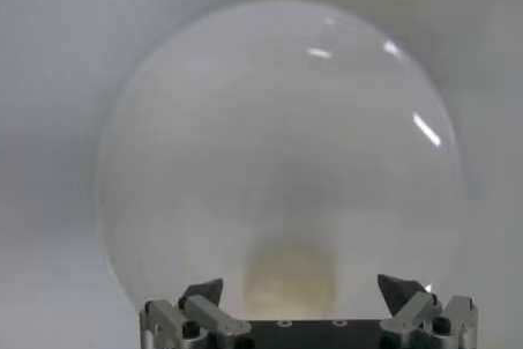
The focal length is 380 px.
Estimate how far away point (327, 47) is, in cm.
32.3
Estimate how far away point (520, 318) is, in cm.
40.8
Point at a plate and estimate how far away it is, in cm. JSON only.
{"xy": [283, 128], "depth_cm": 33.0}
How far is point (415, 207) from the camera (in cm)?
35.8
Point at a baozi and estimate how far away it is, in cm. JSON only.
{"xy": [286, 281], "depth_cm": 33.8}
